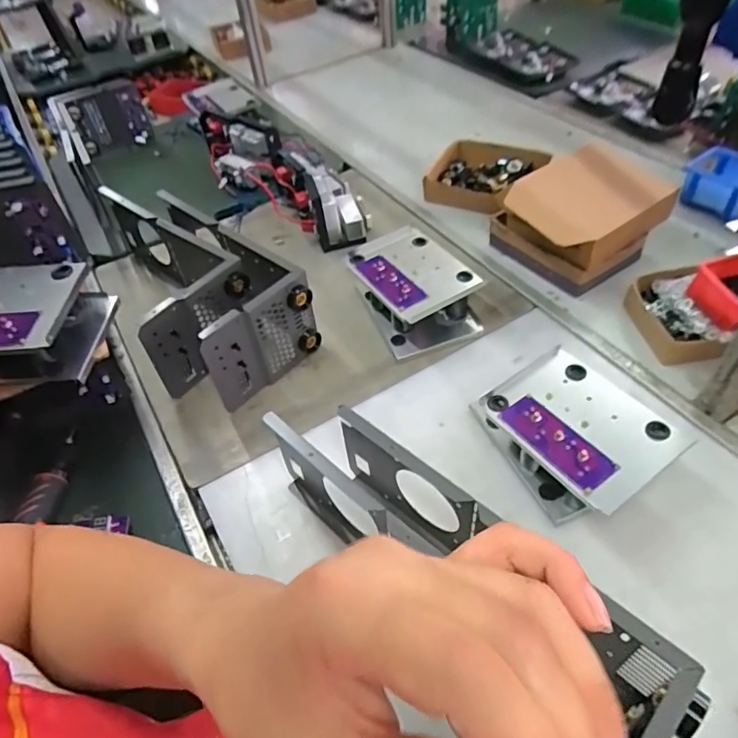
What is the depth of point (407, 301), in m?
0.854
